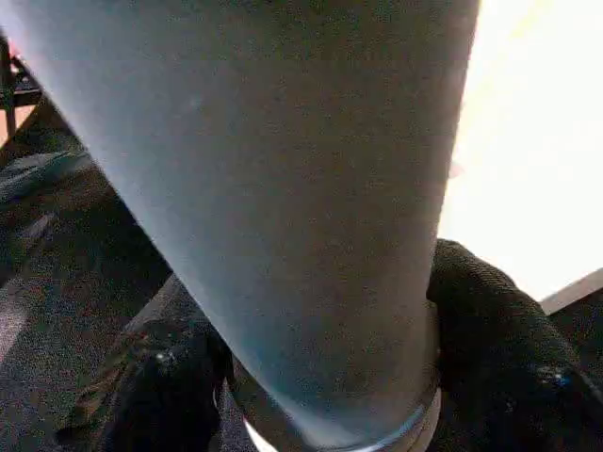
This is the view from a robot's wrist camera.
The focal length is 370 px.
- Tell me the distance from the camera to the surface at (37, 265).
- 16.2 cm.
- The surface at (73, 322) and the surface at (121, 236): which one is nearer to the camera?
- The surface at (73, 322).
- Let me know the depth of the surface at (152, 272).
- 16.0 cm.
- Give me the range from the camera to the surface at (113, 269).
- 16.1 cm.
